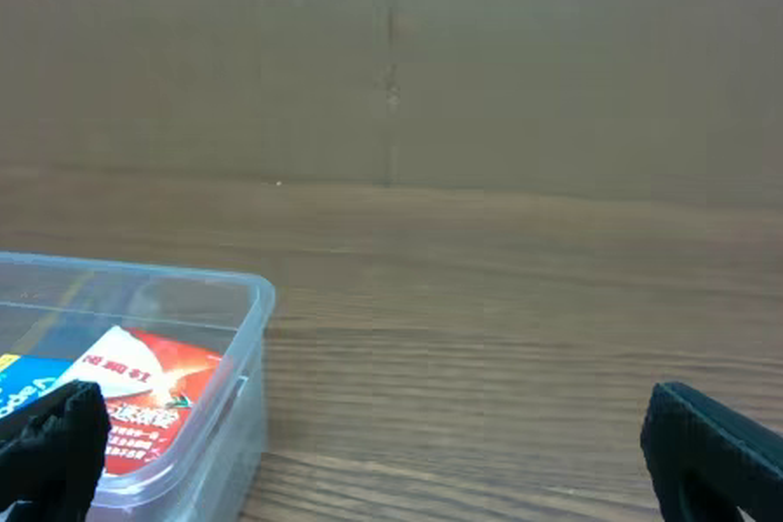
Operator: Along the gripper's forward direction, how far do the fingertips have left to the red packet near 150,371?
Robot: Approx. 136 mm.
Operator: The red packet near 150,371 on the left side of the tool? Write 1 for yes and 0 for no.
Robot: 1
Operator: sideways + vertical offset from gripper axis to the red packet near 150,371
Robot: Left 103 mm, down 109 mm.
